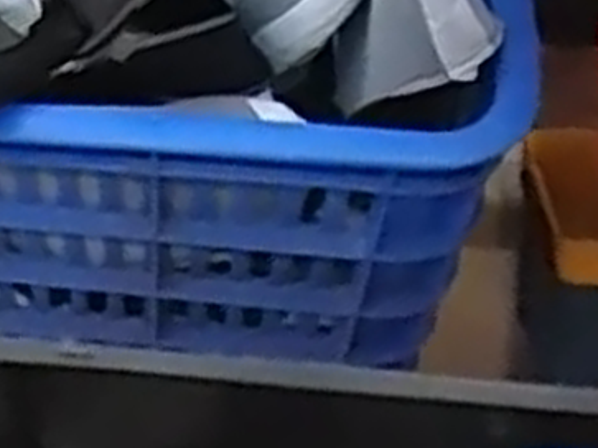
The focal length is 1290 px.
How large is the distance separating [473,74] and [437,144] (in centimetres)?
3.0

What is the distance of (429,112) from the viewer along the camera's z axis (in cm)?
52.5

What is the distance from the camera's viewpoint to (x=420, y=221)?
0.57 meters

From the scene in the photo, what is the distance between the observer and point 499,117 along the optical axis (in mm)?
510

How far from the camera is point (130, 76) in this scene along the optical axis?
53.0 centimetres

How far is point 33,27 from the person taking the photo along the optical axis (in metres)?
0.53

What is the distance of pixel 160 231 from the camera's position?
57.0cm

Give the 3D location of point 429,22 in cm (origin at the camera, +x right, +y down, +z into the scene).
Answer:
(4.8, -7.6, 48.9)

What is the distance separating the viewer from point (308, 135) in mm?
509

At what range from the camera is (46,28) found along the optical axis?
523 millimetres

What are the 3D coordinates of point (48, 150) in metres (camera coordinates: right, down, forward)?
(-0.100, -0.029, 0.510)

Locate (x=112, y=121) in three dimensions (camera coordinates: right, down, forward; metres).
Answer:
(-0.073, -0.041, 0.506)

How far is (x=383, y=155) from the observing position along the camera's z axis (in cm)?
51.2
